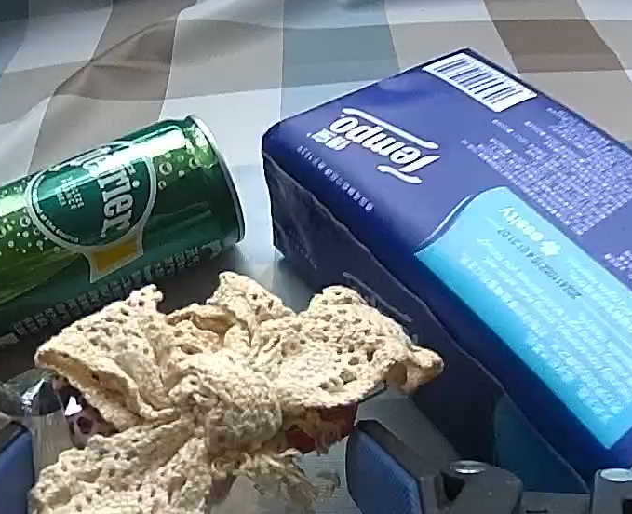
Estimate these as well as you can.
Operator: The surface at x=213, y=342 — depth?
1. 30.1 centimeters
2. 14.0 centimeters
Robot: 2. 14.0 centimeters
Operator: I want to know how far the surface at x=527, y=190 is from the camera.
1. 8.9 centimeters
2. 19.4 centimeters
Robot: 2. 19.4 centimeters
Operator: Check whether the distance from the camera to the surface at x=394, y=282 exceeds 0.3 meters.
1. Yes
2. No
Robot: 2. No
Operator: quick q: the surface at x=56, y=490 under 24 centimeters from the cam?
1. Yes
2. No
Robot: 1. Yes
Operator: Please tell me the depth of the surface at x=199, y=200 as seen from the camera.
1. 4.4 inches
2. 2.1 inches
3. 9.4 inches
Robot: 3. 9.4 inches
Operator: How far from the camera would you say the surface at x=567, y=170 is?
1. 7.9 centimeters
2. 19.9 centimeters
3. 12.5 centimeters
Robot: 2. 19.9 centimeters
